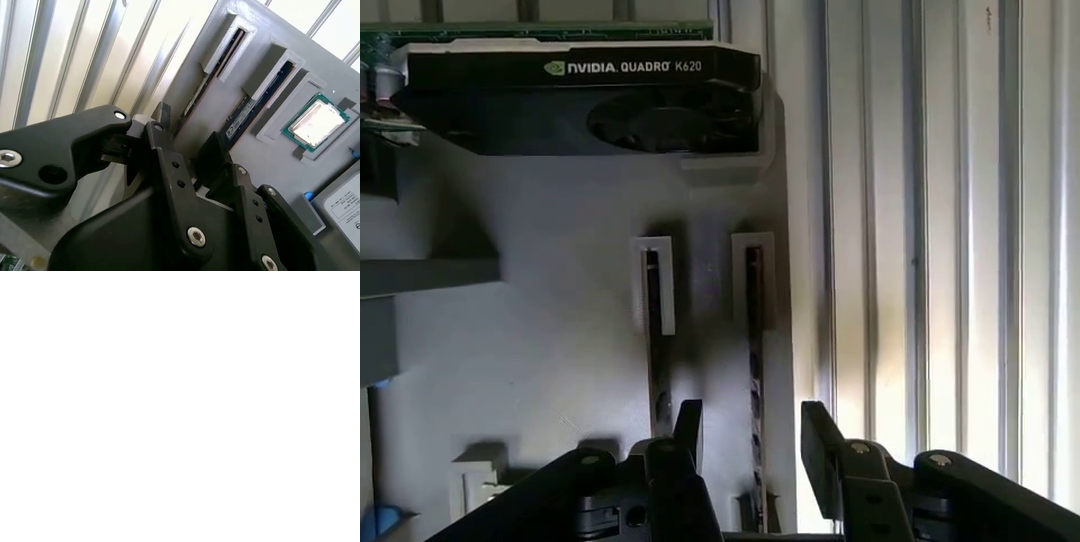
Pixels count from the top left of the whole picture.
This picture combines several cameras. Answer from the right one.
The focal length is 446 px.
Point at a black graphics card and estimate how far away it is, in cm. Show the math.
Location: (585, 97)
Endpoints: (390, 99), (759, 99)
Size in pixels = 759 - 390 = 369 px
True size: about 9.0 cm
Distance = focal length * true size / size in pixels = 446 * 9.0 / 369 = 10.9 cm
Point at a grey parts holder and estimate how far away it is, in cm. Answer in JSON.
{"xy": [551, 372], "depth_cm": 18.0}
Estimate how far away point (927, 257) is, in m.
0.184
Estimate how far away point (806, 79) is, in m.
0.179
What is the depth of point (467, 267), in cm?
15.9
